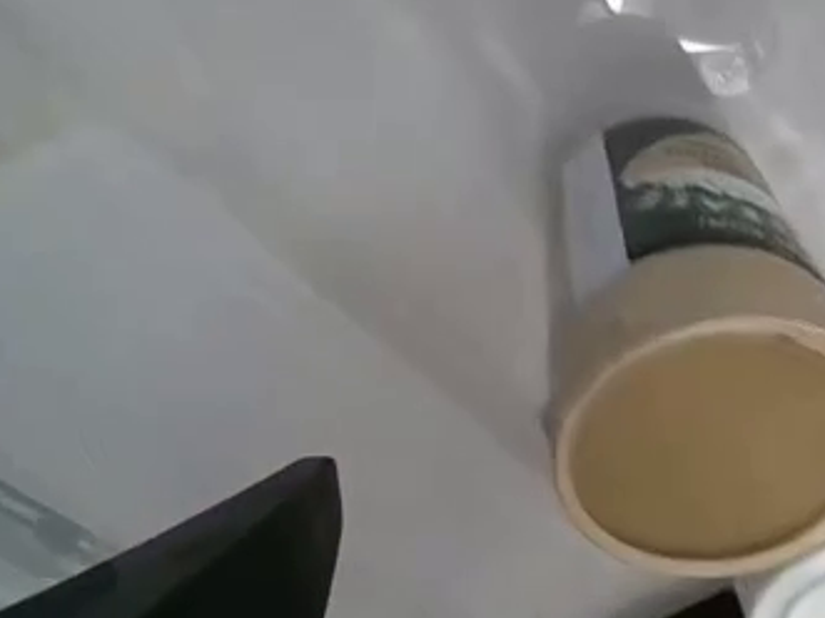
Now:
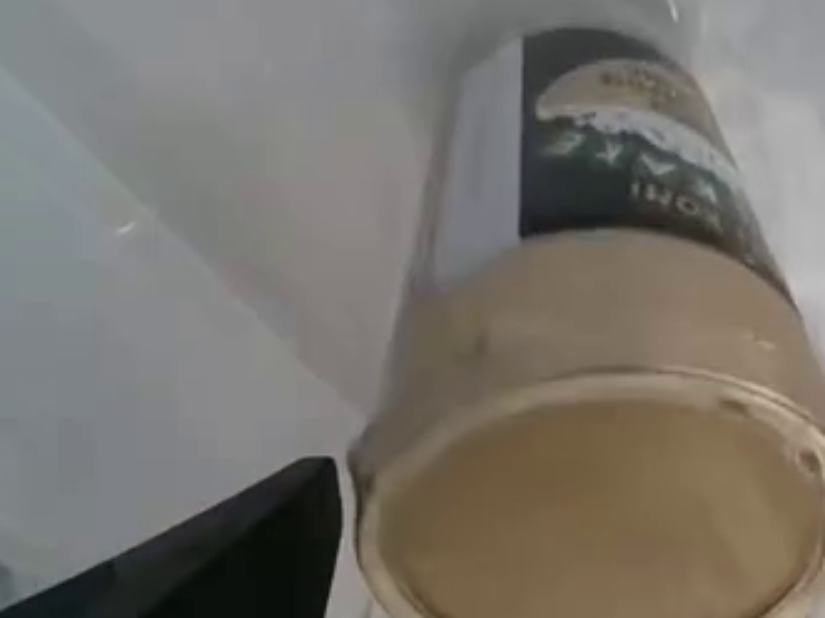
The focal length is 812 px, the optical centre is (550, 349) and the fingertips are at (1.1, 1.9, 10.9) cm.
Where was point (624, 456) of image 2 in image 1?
[720, 377]
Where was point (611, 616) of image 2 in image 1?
[728, 512]
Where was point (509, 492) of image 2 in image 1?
[651, 420]
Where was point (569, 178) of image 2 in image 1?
[654, 220]
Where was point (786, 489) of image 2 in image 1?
out of view
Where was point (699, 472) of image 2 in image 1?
[770, 383]
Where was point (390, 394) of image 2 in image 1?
[555, 380]
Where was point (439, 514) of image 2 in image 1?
[613, 443]
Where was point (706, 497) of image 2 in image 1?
[779, 407]
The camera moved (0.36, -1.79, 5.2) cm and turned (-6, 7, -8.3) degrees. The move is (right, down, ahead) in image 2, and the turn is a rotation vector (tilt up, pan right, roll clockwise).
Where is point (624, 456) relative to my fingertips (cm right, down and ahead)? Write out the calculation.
In image 1: (720, 377)
Lens distortion: small
Corrected for the turn = (720, 377) rotated by (6, -7, 8.3) degrees = (619, 309)
Parallax in y = 309 − 456 = -147 px
Pixels from centre = 309 − 349 = -40 px
Depth = (focal length × move down − pixels from centre × move ahead) ÷ parallax = (812 × (-1.79) − (-40) × 5.2) ÷ (-147) = (-1453.48 − (-208)) ÷ (-147) = -1245.48 ÷ (-147) = 8.5 cm
Right of the camera = (x − centre x) × depth ÷ focal length = (624 − 550) × 8.5 ÷ 812 = 0.8 cm
Down from the camera = (y − centre y) × depth ÷ focal length = (456 − 349) × 8.5 ÷ 812 = 1.1 cm
From the fingertips = (right, down, depth) − fingertips = (0.8, 1.1, 8.5) − (1.1, 1.9, 10.9) = (-0.3, -0.8, -2.4) cm
If I closed now, would that point be between the fingertips? maybe
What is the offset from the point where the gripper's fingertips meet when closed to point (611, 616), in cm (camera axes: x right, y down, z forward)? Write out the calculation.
In image 1: (728, 512)
Lens distortion: small
Corrected for the turn = (728, 512) rotated by (6, -7, 8.3) degrees = (606, 439)
Parallax in y = 439 − 616 = -177 px
Pixels from centre = 439 − 349 = 90 px
Depth = (focal length × move down − pixels from centre × move ahead) ÷ parallax = (812 × (-1.79) − 90 × 5.2) ÷ (-177) = (-1453.48 − 468) ÷ (-177) = -1921.48 ÷ (-177) = 10.9 cm
Right of the camera = (x − centre x) × depth ÷ focal length = (611 − 550) × 10.9 ÷ 812 = 0.8 cm
Down from the camera = (y − centre y) × depth ÷ focal length = (616 − 349) × 10.9 ÷ 812 = 3.6 cm
From the fingertips = (right, down, depth) − fingertips = (0.8, 3.6, 10.9) − (1.1, 1.9, 10.9) = (-0.3, 1.7, 0.0) cm
If I closed now, would that point be between the fingertips? maybe
